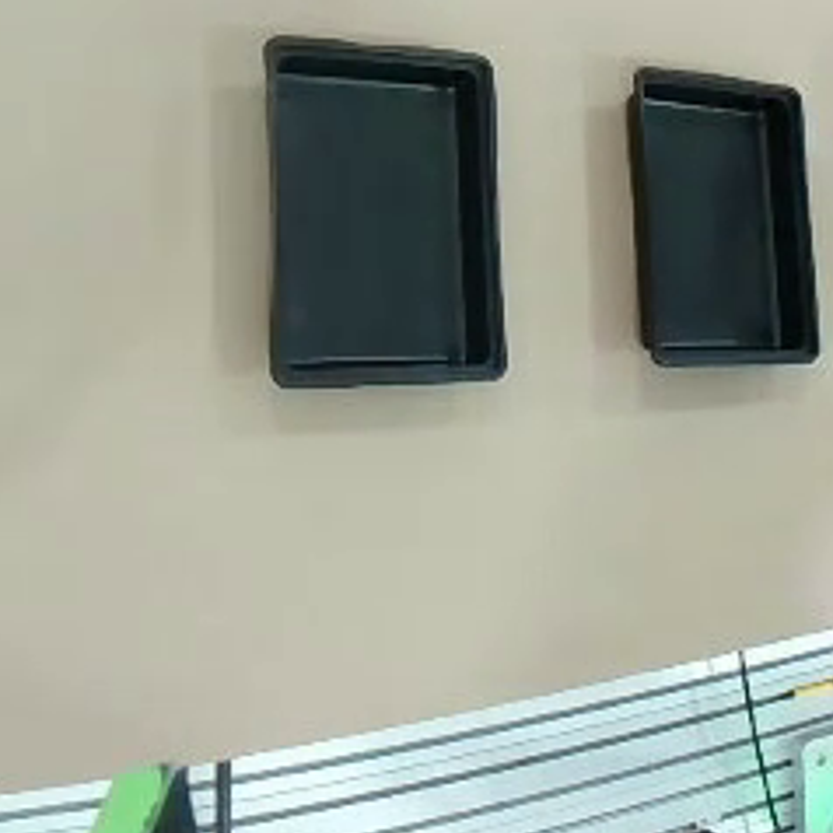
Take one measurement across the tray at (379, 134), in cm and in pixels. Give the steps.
True size: about 12.8 cm
Edges: (276, 213), (496, 211)
Apparent size = sqrt((496 - 276)^2 + (213 - 211)^2) = 220 px
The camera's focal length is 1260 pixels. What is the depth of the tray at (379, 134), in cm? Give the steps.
Distance from the camera = focal length * true size / apparent size = 1260 * 12.8 / 220 = 73.3 cm
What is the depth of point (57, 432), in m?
0.62
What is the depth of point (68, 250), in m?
0.63
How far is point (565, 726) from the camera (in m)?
0.93
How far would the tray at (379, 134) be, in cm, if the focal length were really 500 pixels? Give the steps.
Distance from the camera = focal length * true size / apparent size = 500 * 12.8 / 220 = 29.1 cm
